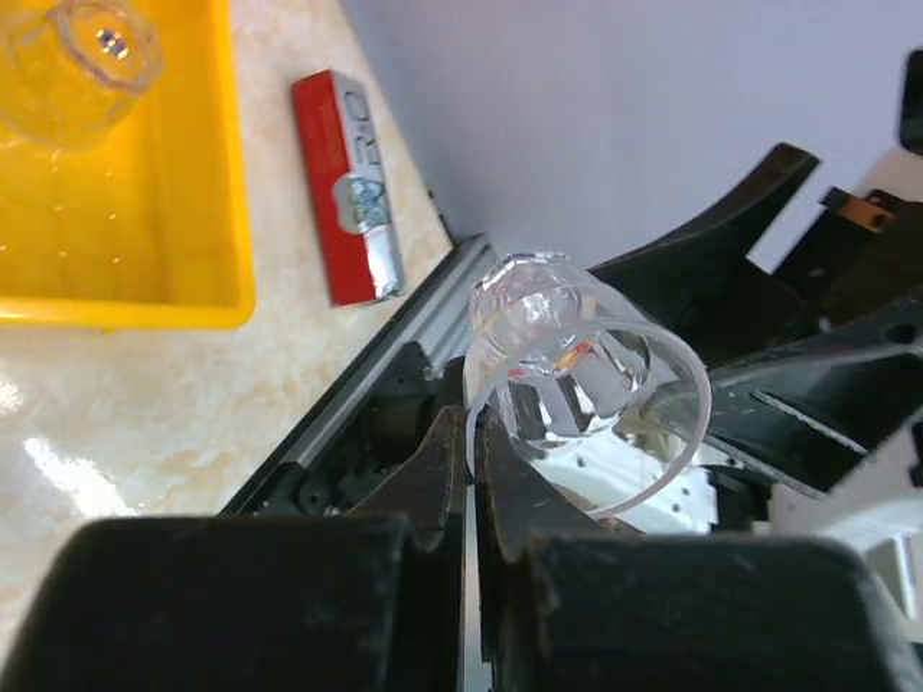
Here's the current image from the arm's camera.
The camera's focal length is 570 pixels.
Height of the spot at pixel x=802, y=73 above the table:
0.36 meters
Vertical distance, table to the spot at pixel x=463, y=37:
0.08 meters
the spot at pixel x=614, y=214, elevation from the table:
0.16 meters
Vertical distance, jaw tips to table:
0.26 meters
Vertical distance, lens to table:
0.34 meters
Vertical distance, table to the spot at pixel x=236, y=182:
0.06 meters
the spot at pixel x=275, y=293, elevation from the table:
0.00 meters
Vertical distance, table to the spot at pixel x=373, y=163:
0.04 meters
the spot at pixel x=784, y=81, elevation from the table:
0.34 meters
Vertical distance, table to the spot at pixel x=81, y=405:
0.00 meters
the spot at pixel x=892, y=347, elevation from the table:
0.36 meters
